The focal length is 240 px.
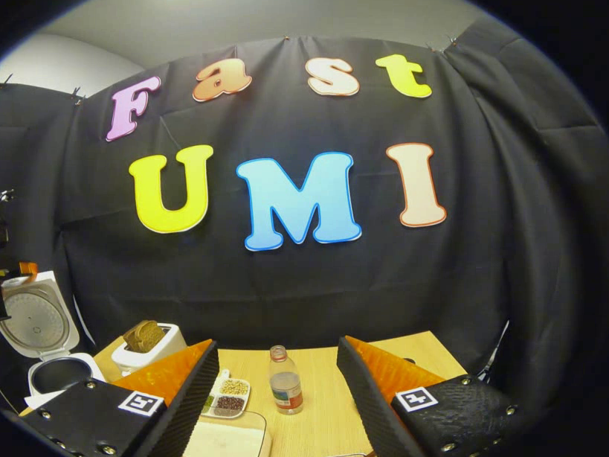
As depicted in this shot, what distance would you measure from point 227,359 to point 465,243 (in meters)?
0.861

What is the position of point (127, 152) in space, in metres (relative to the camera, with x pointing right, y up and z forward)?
(-0.635, 0.332, 0.661)

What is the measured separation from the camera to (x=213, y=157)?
0.686 m

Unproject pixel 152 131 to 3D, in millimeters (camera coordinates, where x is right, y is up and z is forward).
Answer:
(-528, 411, 667)

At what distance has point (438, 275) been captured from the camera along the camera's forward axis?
2.299 ft

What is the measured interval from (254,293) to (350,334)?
13.92 inches

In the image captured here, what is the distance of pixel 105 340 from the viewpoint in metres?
0.622

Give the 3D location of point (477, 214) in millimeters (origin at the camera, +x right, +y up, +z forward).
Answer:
(580, 61, 645)

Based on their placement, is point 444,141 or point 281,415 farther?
point 444,141

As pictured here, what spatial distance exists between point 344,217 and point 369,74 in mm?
634

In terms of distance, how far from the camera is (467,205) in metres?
0.672

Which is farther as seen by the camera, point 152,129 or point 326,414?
point 152,129

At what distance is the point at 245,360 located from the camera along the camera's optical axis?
58.0 cm

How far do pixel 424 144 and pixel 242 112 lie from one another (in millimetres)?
616

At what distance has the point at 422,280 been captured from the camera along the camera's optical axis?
70.2 cm

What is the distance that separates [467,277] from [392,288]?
0.914 feet

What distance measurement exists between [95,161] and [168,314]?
0.745 meters

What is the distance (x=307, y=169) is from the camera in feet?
2.292

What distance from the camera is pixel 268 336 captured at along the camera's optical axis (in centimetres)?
70.9

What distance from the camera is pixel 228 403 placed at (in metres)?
0.381
